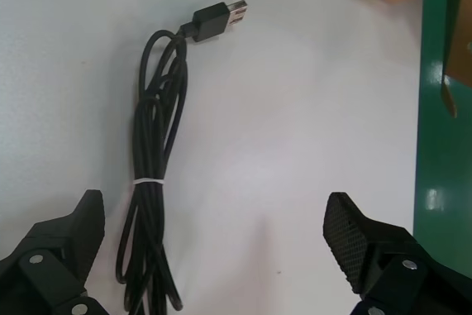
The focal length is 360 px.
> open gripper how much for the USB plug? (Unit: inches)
0.6
